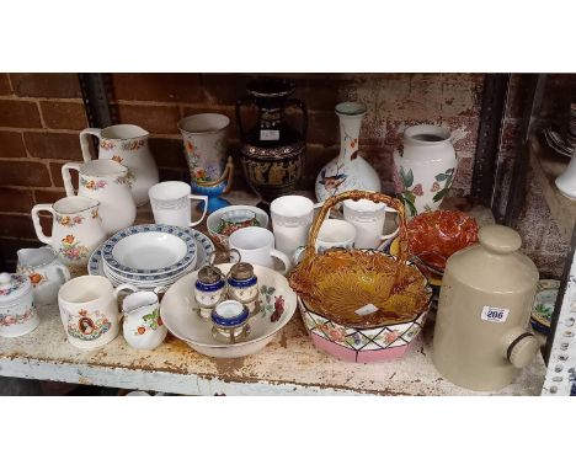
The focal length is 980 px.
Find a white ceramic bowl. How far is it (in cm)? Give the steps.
Position in the image: (202, 327)
Edge pixels: (164, 321), (296, 306)
Span in the image = √((296 − 164)² + (321 − 306)²) = 133 px
Real span ≈ 21.3 cm
Distance = focal length × real span ÷ span in the image = 980 × 21.3 ÷ 133 = 156.9 cm
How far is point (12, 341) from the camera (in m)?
1.57
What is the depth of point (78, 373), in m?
1.53
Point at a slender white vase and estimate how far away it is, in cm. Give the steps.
Position in the image: (347, 158)
Edge pixels: (344, 191), (353, 102)
Span in the image = √((353 − 344)² + (191 − 102)²) = 89 px
Real span ≈ 16.3 cm
Distance = focal length × real span ÷ span in the image = 980 × 16.3 ÷ 89 = 179.5 cm
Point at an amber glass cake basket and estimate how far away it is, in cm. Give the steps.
Position in the image: (361, 279)
Edge pixels: (304, 252), (426, 311)
Span in the image = √((426 − 304)² + (311 − 252)²) = 136 px
Real span ≈ 21.6 cm
Distance = focal length × real span ÷ span in the image = 980 × 21.6 ÷ 136 = 155.6 cm
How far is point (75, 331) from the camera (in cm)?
153.2
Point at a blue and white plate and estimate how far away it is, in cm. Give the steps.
Position in the image: (200, 257)
Edge pixels: (88, 268), (213, 246)
Span in the image = √((213 − 88)² + (268 − 246)²) = 127 px
Real span ≈ 22.0 cm
Distance = focal length × real span ÷ span in the image = 980 × 22.0 ÷ 127 = 169.8 cm
